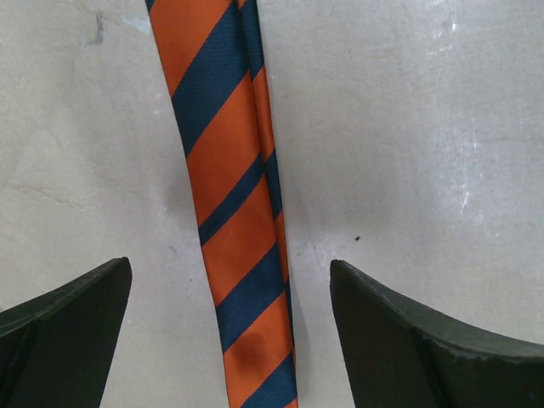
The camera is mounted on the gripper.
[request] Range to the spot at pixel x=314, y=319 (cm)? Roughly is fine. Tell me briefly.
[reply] I'd estimate 19 centimetres.
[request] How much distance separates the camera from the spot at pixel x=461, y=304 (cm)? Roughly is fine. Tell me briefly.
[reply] Estimated at 18 centimetres.
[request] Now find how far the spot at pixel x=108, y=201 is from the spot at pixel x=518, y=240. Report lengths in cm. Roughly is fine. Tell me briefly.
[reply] I'd say 19 centimetres.
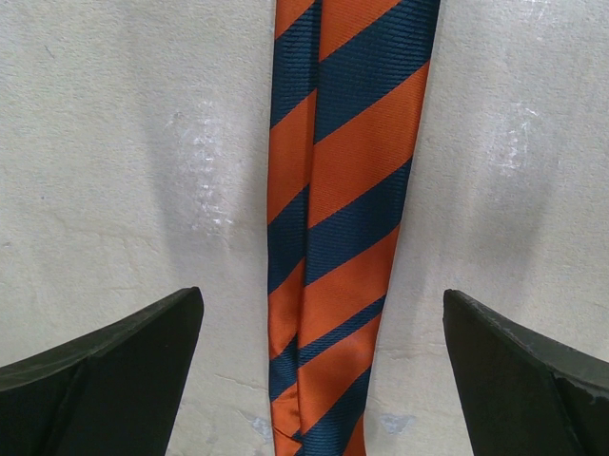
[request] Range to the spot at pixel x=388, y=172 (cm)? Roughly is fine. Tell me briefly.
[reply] I'd estimate 14 centimetres.
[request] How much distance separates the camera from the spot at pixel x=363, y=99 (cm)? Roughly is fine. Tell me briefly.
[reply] Estimated at 13 centimetres.
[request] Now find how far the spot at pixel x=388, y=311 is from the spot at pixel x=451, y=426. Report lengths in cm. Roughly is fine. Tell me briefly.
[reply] I'd say 8 centimetres.
